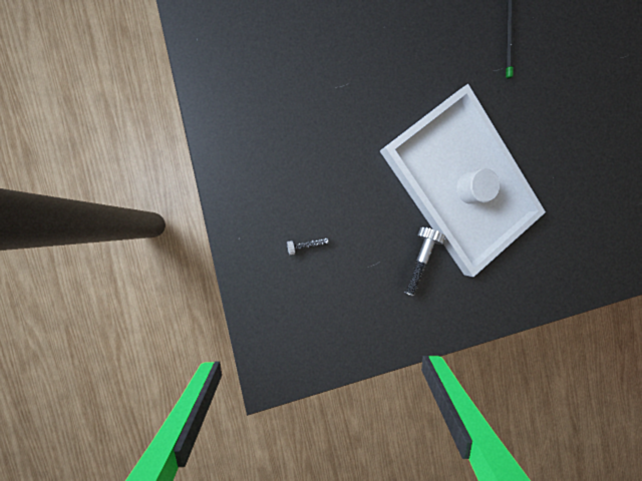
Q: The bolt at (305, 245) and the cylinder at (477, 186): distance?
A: approximately 205mm
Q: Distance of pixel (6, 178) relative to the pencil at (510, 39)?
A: approximately 1378mm
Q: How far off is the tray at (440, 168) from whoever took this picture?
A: approximately 361mm
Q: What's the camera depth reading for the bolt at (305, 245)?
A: approximately 324mm
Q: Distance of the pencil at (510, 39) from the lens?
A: approximately 369mm
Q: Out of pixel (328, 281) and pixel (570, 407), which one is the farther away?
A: pixel (570, 407)
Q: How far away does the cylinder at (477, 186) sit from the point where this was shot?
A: approximately 342mm
